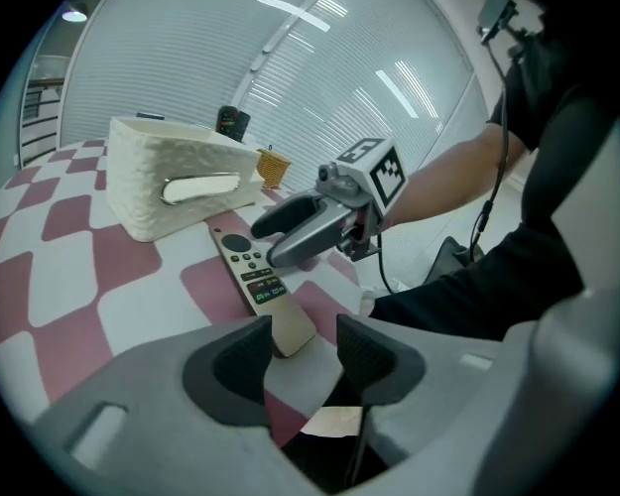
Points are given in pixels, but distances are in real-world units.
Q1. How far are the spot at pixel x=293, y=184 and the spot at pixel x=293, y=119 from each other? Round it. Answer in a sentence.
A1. The estimated distance from the spot at pixel x=293, y=119 to the spot at pixel x=293, y=184 is 31 cm.

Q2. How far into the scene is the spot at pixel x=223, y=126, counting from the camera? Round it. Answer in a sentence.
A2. Looking through the camera, the spot at pixel x=223, y=126 is about 20 cm away.

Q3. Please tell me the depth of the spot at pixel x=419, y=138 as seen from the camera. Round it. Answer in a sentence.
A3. The estimated depth of the spot at pixel x=419, y=138 from the camera is 71 cm.

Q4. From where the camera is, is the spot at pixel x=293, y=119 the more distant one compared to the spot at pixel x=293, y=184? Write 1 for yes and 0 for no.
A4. 0

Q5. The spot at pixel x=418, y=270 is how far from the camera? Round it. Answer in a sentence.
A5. In this image, the depth of the spot at pixel x=418, y=270 is roughly 139 cm.

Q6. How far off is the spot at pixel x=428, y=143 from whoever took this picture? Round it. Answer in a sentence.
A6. The picture puts the spot at pixel x=428, y=143 at a depth of 75 cm.

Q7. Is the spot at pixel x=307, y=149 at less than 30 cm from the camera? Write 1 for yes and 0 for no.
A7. 0

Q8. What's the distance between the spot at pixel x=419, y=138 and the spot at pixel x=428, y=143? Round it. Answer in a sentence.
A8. The distance separating the spot at pixel x=419, y=138 and the spot at pixel x=428, y=143 is roughly 11 cm.

